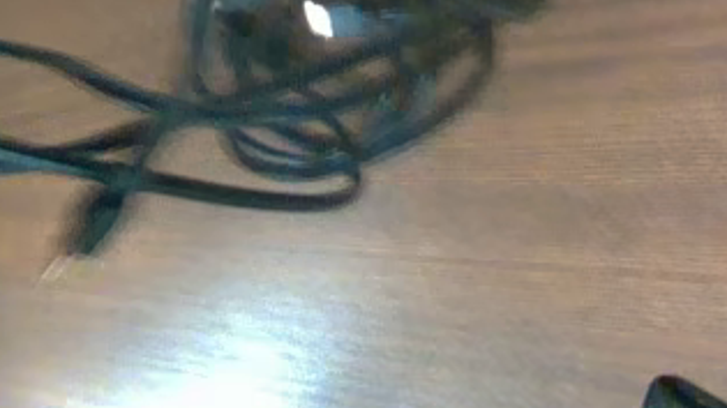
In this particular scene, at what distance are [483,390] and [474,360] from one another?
0.038 ft

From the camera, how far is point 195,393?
0.395 metres

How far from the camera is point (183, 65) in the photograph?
0.359 m

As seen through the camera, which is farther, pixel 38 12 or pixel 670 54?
pixel 38 12

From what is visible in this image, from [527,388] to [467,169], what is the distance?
83 mm

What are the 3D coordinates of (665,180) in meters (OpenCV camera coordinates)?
(0.094, -0.008, 0.247)

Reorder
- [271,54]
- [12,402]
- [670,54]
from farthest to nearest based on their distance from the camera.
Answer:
[12,402]
[271,54]
[670,54]

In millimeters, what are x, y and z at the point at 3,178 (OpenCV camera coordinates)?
(-238, -16, 472)

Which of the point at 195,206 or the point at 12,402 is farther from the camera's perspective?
the point at 12,402

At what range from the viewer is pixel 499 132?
27.5cm

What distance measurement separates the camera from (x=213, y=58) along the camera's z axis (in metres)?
0.347

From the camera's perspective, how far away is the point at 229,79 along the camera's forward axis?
1.127 feet

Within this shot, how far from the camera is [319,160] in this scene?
32.2cm

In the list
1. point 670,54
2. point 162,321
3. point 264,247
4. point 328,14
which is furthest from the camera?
point 162,321

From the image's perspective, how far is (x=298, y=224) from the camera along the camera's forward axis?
0.335 meters

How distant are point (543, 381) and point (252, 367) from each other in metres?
0.146

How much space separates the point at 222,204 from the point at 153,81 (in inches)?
2.96

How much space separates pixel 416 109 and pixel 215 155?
113 millimetres

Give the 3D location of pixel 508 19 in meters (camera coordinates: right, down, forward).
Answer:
(0.050, -0.065, 0.266)

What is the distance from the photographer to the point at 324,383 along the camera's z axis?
0.342 m

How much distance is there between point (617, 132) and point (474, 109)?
0.051 metres

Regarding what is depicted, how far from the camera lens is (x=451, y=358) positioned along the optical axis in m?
0.303

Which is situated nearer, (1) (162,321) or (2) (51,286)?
(1) (162,321)
